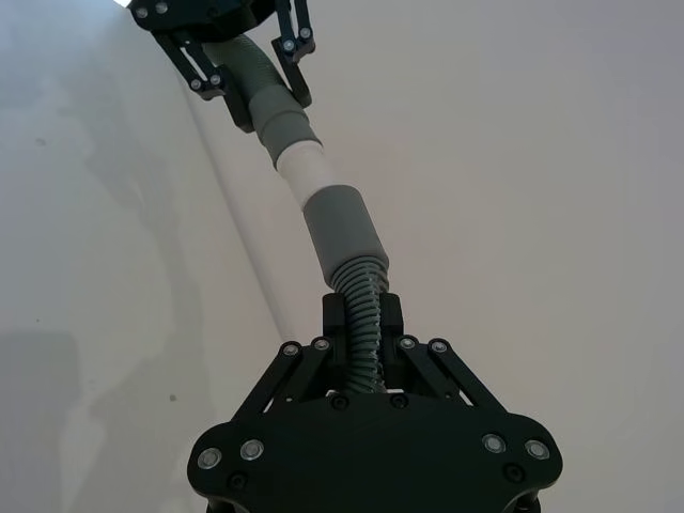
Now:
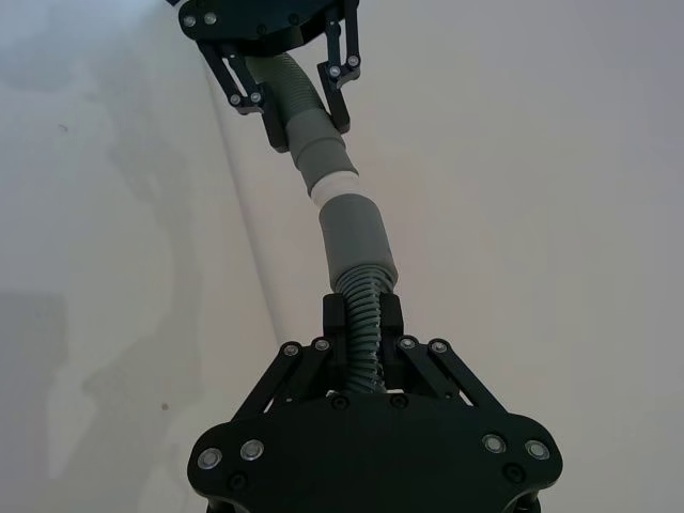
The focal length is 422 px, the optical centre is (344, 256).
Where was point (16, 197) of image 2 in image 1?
[0, 212]
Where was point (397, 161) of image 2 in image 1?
[376, 144]
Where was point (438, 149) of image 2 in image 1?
[415, 128]
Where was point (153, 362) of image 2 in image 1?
[153, 361]
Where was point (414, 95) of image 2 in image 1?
[386, 78]
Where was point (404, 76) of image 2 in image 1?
[375, 60]
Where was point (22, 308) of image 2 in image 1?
[18, 318]
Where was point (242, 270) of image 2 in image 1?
[233, 266]
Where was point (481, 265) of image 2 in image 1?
[468, 237]
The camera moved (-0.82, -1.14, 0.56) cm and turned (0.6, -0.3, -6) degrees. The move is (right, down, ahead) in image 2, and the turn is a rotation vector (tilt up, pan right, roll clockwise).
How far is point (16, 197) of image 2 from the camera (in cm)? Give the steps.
Same point in image 1: (0, 212)
Lens distortion: small
Without the rotation = (0, 212) rotated by (-0.6, 0.3, 6) degrees = (10, 181)
Disparity in y = 181 - 197 = -16 px
Pixels from centre = 181 - 256 = -75 px
Depth = (focal length * move down - pixels from centre * move ahead) / disparity = (422 * (-1.14) - (-75) * 0.56) / (-16) = (-481.08 - (-42)) / (-16) = -439.08 / (-16) = 27.4 cm
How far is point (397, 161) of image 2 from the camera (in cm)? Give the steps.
Same point in image 1: (376, 144)
Lens distortion: small
Without the rotation = (376, 144) rotated by (-0.6, 0.3, 6) degrees = (389, 153)
Disparity in x = 389 - 397 = -8 px, too small to triangulate
Depth by eye ~ 50.4 cm
